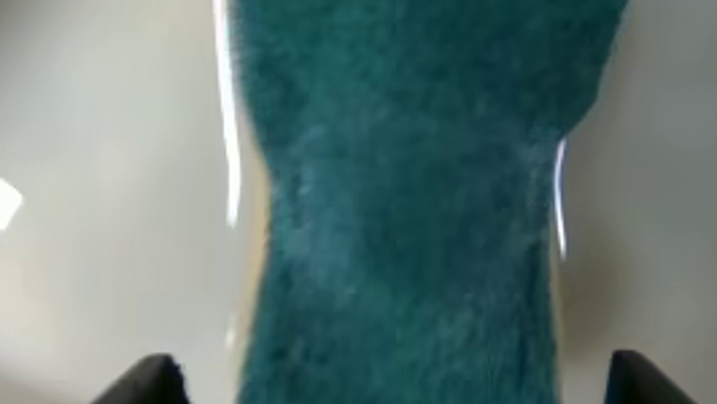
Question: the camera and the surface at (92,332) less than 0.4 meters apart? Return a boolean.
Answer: true

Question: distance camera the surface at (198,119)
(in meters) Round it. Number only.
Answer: 0.15

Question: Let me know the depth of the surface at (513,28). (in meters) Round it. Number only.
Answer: 0.11

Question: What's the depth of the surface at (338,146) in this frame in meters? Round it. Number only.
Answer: 0.12

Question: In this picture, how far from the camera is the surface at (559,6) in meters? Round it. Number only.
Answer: 0.11

